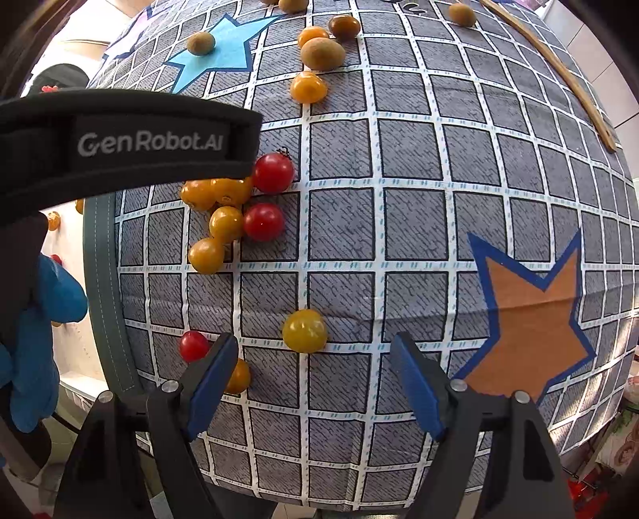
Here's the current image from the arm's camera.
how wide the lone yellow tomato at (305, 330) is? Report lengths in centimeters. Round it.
2 cm

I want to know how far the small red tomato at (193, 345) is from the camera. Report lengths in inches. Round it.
5 in or so.

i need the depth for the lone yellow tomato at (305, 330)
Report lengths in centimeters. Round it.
The camera is 11 cm from the lone yellow tomato at (305, 330).

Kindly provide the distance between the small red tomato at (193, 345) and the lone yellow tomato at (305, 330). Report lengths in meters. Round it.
Approximately 0.07 m.

